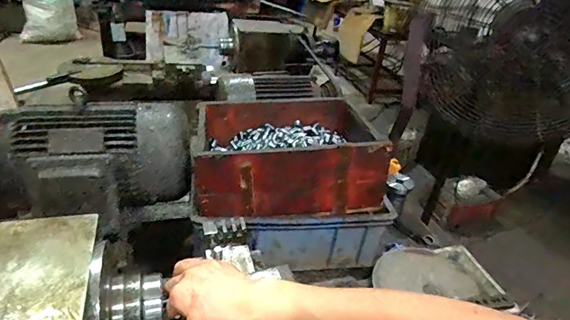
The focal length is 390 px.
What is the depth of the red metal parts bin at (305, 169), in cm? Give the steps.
Opposite edges: (192, 158), (391, 151)
Actual size ≈ 40.5 cm
Size in pixels = √((391 − 192)² + (158 − 151)²) = 199 px
Depth = focal length × actual size ÷ size in pixels = 390 × 40.5 ÷ 199 = 79.4 cm
